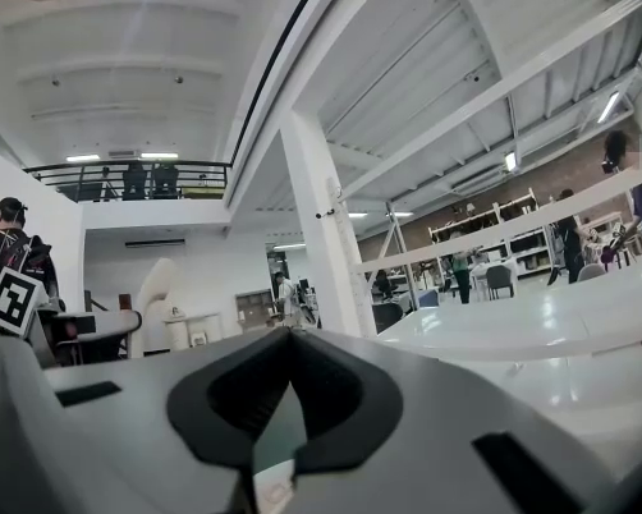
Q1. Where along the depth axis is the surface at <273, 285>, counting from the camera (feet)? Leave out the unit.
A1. 15.9

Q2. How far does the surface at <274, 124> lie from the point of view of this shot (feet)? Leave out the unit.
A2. 4.6

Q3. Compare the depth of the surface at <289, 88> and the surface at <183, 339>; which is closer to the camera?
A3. surface at <289, 88>

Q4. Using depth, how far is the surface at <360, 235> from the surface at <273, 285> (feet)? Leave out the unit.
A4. 9.2

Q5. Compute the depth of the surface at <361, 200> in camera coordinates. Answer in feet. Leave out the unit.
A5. 4.0

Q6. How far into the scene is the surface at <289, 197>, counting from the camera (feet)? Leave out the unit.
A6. 11.2

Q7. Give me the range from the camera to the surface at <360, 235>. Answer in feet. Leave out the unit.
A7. 18.3

